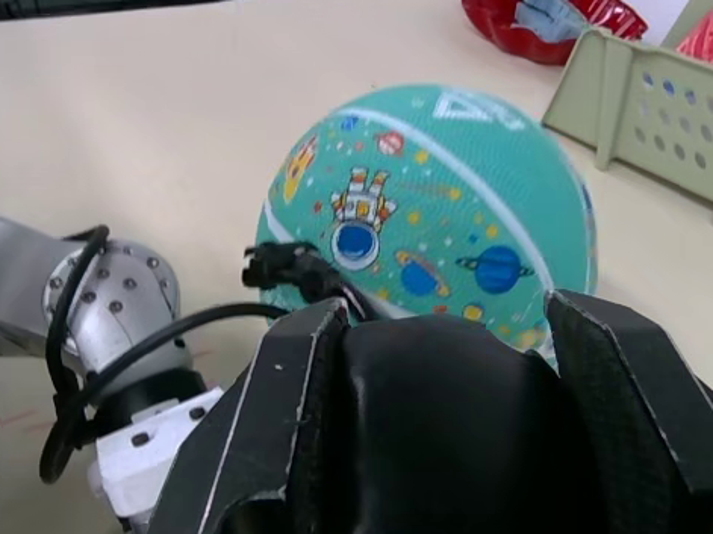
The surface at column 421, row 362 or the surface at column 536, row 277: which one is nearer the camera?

the surface at column 421, row 362

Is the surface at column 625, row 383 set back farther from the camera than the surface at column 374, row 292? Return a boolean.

false

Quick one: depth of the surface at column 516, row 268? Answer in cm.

24.2cm

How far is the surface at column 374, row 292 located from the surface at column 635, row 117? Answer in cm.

36.6cm

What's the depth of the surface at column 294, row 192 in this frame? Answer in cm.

26.9cm

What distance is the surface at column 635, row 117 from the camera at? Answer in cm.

49.3cm

